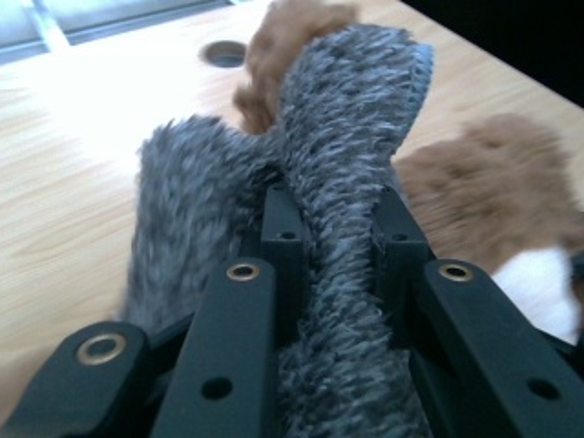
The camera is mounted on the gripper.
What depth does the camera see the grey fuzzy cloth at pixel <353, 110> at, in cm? approx. 9.9 centimetres
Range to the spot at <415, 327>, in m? approx. 0.080 metres
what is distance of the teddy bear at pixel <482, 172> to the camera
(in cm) approx. 16.2 centimetres
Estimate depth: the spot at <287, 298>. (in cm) approx. 8.5 centimetres
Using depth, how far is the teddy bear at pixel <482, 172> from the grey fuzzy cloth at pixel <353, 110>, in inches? approx. 3.6 inches
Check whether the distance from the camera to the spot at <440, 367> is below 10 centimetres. yes
